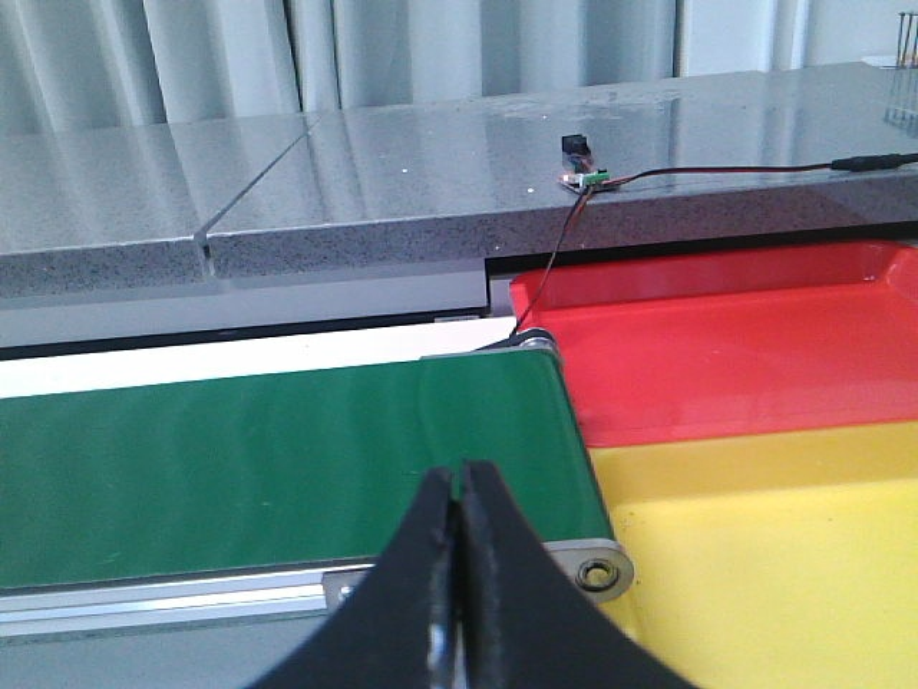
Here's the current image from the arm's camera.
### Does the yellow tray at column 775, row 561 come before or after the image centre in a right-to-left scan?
before

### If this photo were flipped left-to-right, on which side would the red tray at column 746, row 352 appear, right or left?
left

